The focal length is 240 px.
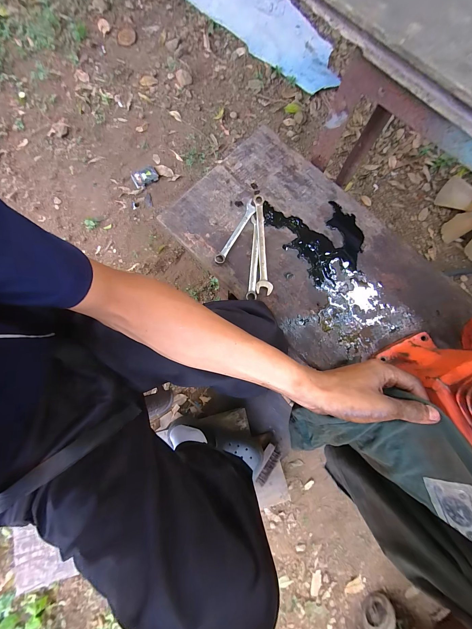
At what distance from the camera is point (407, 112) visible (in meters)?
0.318

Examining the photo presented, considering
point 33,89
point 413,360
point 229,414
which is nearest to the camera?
point 413,360

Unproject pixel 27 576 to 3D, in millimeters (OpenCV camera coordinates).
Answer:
(-539, 681, 615)

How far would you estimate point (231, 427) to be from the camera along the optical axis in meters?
0.720

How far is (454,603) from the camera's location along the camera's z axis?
208 mm

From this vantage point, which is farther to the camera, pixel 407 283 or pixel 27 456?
pixel 407 283

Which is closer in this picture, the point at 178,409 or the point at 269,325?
the point at 269,325

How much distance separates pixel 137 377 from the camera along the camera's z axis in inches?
15.41

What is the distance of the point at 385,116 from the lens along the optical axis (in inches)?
22.81

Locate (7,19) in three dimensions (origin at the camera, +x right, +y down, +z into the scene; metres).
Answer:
(-0.914, -1.179, 0.948)

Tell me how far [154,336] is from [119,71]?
1.274 meters

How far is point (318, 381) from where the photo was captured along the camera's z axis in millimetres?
256

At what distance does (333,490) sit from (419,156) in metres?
1.264

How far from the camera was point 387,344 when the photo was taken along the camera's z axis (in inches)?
15.97

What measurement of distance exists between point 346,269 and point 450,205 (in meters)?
0.832

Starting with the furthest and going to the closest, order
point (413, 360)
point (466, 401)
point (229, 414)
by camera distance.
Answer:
point (229, 414)
point (413, 360)
point (466, 401)

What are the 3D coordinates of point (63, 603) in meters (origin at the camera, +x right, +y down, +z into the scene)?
(-0.496, 0.833, 0.683)

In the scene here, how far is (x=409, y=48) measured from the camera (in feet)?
0.864

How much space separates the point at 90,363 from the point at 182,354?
186 millimetres

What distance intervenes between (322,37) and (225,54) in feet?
1.326

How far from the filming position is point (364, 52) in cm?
29.2

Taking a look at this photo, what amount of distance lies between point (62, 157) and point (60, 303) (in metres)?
1.052
